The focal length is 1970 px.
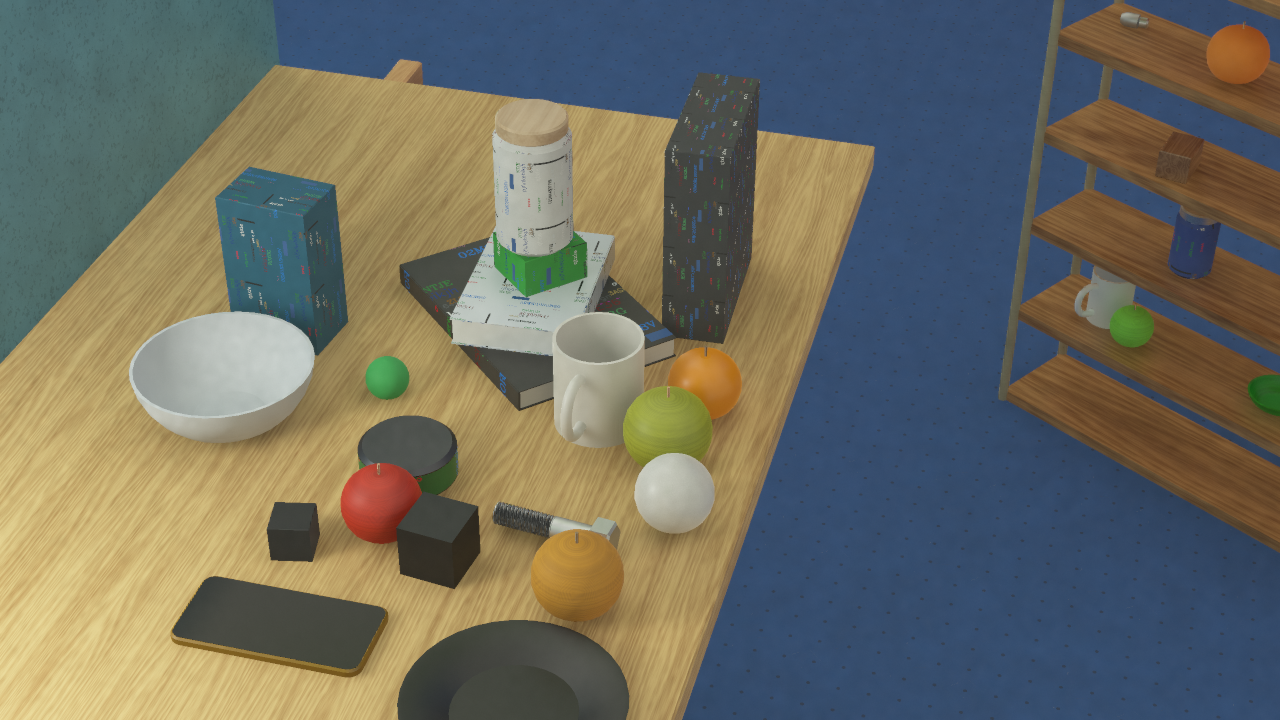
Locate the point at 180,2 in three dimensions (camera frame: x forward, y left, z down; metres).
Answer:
(2.066, 0.483, -0.376)

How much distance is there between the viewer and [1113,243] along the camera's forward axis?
2.879 metres

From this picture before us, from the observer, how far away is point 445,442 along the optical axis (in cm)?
168.2

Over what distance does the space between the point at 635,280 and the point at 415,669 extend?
0.586 m

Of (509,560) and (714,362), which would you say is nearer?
(509,560)

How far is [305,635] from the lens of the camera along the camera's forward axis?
1.527 metres

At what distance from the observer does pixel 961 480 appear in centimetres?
294.6

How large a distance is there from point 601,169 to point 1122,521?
1.140 metres

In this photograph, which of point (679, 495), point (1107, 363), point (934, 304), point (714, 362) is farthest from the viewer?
point (934, 304)

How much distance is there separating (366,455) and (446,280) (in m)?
0.295

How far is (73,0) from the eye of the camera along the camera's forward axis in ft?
6.085

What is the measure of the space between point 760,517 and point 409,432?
124.9 cm

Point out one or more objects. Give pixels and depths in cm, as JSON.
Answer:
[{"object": "ball", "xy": [387, 377], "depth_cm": 176.4}, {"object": "block", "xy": [438, 540], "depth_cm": 155.9}]

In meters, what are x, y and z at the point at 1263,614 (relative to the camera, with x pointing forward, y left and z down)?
(2.713, -0.860, 0.351)

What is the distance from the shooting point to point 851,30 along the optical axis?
13.701ft

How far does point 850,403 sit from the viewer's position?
3.101 meters

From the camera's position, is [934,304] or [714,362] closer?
[714,362]

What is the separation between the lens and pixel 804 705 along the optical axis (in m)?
2.565
